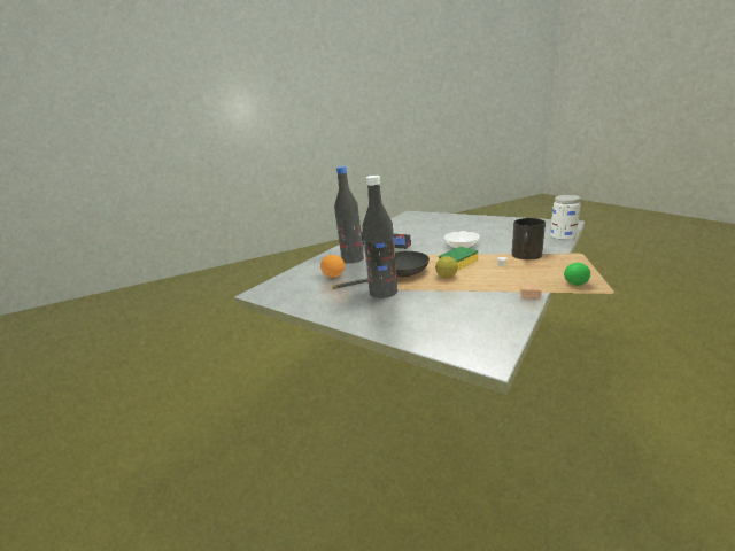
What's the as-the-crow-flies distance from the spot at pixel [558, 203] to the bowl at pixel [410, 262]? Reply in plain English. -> It's about 51.7cm.
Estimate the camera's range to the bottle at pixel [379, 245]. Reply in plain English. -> About 85.6cm.
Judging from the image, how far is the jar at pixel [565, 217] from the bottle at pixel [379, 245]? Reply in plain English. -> Straight line: 67.0cm.
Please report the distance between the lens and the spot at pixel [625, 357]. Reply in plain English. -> 164.4cm.
